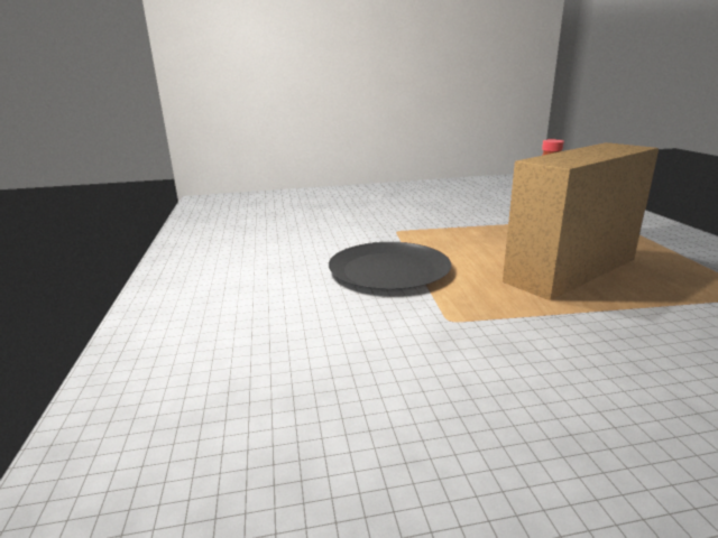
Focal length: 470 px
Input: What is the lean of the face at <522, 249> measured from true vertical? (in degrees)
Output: 0
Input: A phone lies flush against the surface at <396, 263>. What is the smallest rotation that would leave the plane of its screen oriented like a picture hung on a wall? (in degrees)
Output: 90
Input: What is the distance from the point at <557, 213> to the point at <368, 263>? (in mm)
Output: 295
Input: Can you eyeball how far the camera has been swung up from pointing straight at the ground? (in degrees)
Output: 67
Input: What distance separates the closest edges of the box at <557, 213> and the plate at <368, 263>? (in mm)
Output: 75
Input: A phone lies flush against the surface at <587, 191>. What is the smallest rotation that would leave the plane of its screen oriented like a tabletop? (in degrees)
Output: 90
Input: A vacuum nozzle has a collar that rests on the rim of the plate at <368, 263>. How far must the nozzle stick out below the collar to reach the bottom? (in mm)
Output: 12
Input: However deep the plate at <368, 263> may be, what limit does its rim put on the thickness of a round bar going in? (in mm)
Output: 189
